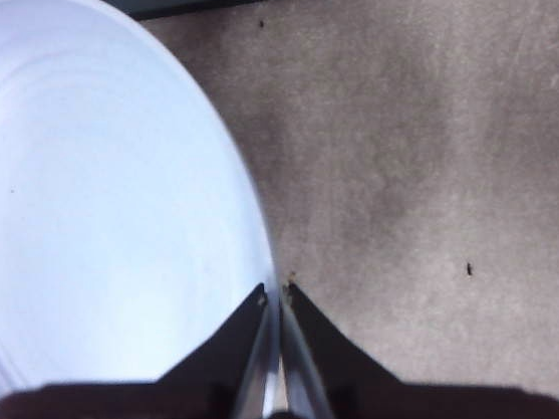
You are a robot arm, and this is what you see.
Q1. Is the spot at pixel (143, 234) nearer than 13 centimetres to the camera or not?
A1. no

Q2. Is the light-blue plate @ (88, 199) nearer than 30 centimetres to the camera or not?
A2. yes

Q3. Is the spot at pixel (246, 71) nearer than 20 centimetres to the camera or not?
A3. no

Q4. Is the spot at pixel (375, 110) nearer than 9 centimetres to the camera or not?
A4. no

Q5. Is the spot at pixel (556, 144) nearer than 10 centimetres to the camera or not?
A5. no

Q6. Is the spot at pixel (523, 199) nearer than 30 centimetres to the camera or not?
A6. yes

